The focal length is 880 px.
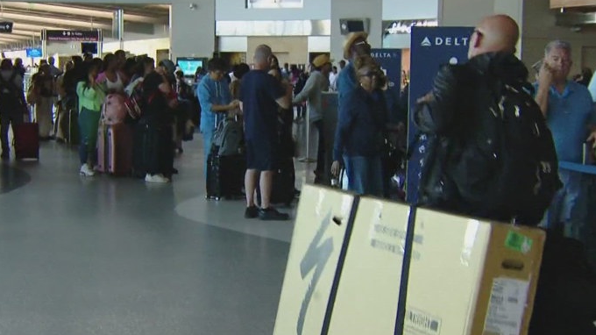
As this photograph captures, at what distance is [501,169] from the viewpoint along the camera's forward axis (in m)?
3.16

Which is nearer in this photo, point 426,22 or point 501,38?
point 501,38

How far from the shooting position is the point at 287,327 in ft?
11.2

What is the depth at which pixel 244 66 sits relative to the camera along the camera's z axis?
1313 centimetres

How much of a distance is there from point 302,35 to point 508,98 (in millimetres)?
26030

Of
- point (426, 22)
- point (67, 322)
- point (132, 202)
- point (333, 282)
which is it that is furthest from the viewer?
point (426, 22)

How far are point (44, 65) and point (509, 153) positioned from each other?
53.9ft

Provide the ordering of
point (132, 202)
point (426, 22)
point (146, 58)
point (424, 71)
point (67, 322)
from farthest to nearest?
point (426, 22), point (146, 58), point (132, 202), point (424, 71), point (67, 322)

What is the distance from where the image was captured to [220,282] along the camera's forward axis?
612 cm

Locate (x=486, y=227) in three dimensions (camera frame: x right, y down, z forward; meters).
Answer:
(0.56, 0.18, 2.63)

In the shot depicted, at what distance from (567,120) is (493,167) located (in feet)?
8.38

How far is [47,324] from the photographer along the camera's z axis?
16.6 ft

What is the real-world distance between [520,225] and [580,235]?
3011mm

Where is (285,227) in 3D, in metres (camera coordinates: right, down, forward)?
(-0.12, 0.57, 8.40)

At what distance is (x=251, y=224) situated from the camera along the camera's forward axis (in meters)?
8.50

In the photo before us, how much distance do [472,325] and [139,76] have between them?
10.6 meters

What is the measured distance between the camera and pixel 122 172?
41.1 ft

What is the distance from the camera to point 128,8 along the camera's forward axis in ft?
107

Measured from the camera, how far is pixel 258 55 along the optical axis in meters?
8.51

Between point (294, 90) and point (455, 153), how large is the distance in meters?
17.5

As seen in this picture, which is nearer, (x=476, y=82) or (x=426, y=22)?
(x=476, y=82)

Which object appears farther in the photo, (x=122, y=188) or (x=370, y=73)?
(x=122, y=188)

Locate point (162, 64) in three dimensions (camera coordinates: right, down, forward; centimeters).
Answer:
(-231, -176, 1502)
